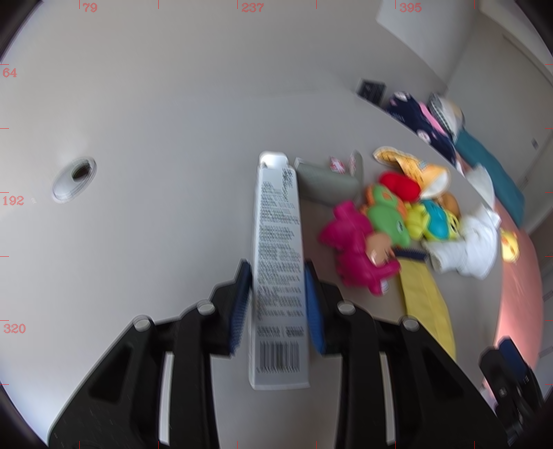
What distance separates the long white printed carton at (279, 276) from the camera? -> 107 mm.
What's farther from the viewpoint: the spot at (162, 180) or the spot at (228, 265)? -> The spot at (162, 180).
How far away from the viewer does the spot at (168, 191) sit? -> 163 mm.
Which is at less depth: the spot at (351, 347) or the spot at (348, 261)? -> The spot at (351, 347).
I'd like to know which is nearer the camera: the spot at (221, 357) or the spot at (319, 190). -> The spot at (221, 357).
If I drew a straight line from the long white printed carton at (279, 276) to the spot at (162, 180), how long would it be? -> 137 mm.
